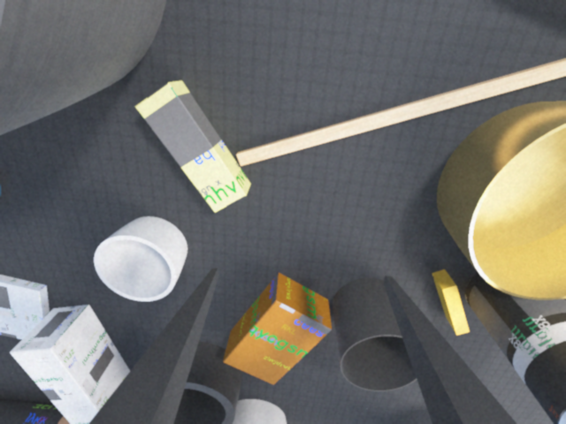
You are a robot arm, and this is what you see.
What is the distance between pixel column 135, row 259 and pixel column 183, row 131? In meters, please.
0.147 m
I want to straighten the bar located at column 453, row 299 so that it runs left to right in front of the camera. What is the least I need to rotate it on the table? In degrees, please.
64 deg
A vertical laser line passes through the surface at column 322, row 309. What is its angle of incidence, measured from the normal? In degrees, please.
90 deg
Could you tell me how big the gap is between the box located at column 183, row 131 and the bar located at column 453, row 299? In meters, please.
0.189 m
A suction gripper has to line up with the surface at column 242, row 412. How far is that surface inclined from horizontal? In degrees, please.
77 deg
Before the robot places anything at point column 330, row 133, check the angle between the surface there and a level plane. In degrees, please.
1 deg
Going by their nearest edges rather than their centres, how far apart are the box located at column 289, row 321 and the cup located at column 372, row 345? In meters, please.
0.005 m
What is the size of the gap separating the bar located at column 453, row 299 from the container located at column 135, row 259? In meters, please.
0.229 m
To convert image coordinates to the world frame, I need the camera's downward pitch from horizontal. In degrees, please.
63 deg
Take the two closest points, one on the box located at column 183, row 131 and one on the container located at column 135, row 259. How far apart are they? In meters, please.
0.050 m
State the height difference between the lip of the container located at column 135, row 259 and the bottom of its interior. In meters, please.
0.035 m
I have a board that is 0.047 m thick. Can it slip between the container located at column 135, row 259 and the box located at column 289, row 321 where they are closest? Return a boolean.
true
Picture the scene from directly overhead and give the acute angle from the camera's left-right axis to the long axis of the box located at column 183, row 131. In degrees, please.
60 deg
